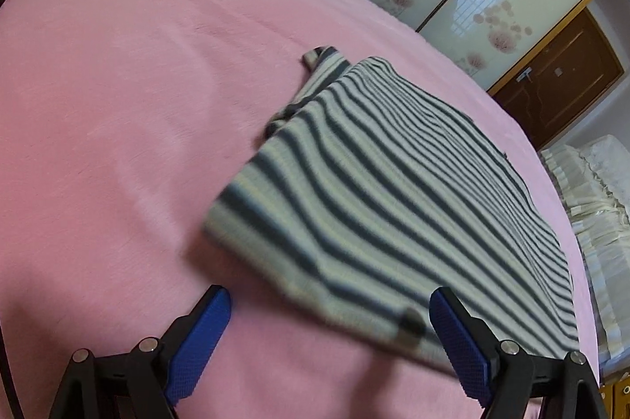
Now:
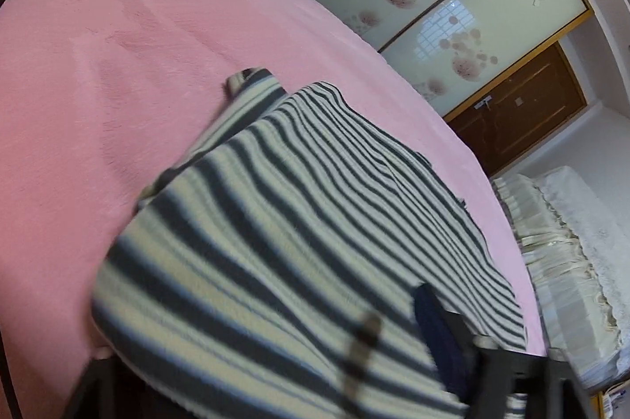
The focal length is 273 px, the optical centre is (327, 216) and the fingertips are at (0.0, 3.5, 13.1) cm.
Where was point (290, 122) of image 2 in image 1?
[356, 85]
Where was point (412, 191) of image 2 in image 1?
[458, 139]
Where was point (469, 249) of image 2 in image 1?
[512, 192]
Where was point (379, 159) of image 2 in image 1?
[428, 113]
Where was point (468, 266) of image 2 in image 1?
[513, 207]
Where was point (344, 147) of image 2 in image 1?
[401, 102]
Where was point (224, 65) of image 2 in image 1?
[296, 45]
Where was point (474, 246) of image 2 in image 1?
[516, 191]
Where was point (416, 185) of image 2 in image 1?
[461, 135]
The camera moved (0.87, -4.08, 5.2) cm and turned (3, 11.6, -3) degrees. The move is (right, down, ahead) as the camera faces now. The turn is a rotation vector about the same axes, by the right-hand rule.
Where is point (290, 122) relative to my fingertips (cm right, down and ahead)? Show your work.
Same point in image 1: (356, 85)
Lens distortion: too large to triangulate
Estimated depth: about 15.4 cm
Right of the camera: about -2.2 cm
Down from the camera: about -5.6 cm
Offset = (right, down, depth) - fingertips = (-2.2, -5.6, 15.4) - (0.0, 3.5, 13.1) = (-2.2, -9.1, 2.3) cm
Would the fingertips close on that exact spot? no
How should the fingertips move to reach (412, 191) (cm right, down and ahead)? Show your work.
Same point in image 1: (458, 139)
Lens distortion: too large to triangulate
Estimated depth: about 22.7 cm
Right of the camera: about 7.3 cm
Down from the camera: about -2.2 cm
Offset = (right, down, depth) - fingertips = (7.3, -2.2, 22.7) - (0.0, 3.5, 13.1) = (7.3, -5.7, 9.6) cm
Would the fingertips close on that exact spot? no
